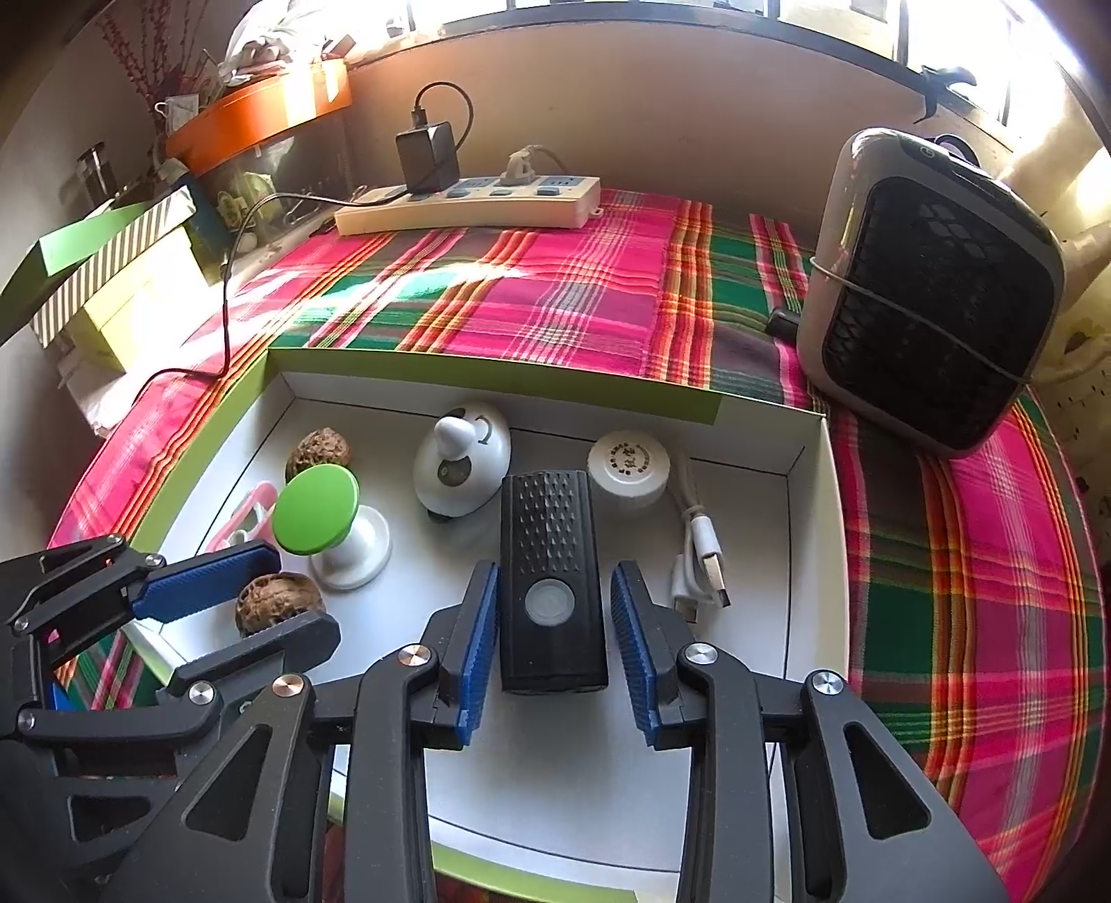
1. Measure the width of the black remote from the image. I need it in centimetres.
approx. 2.6 centimetres
2. what is distance of the black remote to the camera
I need it in centimetres.
approx. 11.0 centimetres
